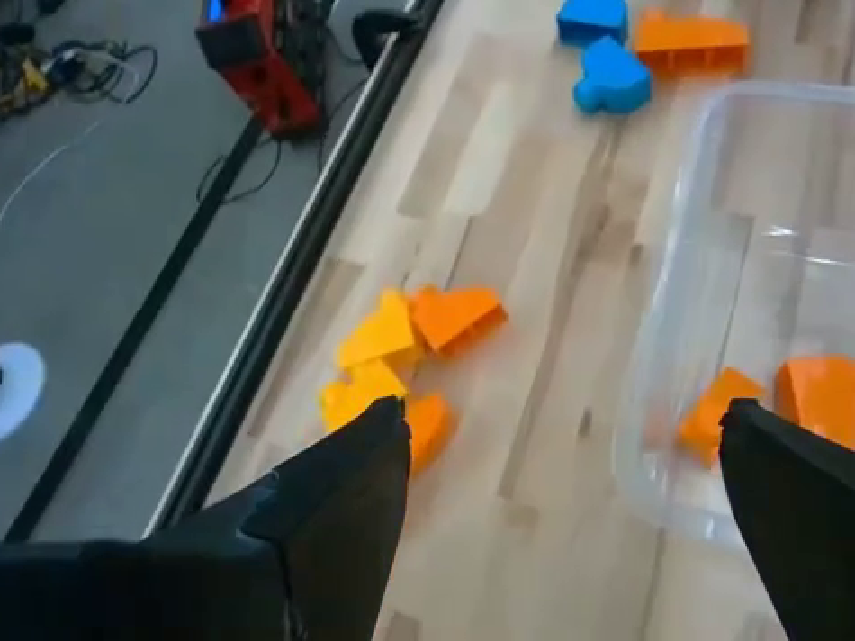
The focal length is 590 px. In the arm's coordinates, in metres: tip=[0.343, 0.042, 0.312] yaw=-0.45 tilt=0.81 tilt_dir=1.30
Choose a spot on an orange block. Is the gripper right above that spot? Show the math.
Orange block: pixel (699, 431)
Where the gripper would land: (620, 548)
Error right in the picture ≈ 0.056 m
Error up in the picture ≈ 0.066 m
Picture right, in the arm's axes = (cos(yaw), sin(yaw)) = (cos(-0.45), sin(-0.45)) = (0.900, -0.435)
Picture up, in the arm's axes = (-sin(yaw), cos(yaw)) = (0.435, 0.900)
Move = error right * picture right + error up * picture up = 0.056 * (0.900, -0.435) + 0.066 * (0.435, 0.900) = (0.079, 0.035) m
New position = tip + move = (0.343, 0.042) + (0.079, 0.035) = (0.422, 0.077) m
Distance to move = sqrt(0.079^2 + 0.035^2) = 0.086 m
Lined up (within 0.02 m)? 0.086 >= 0.02, so no
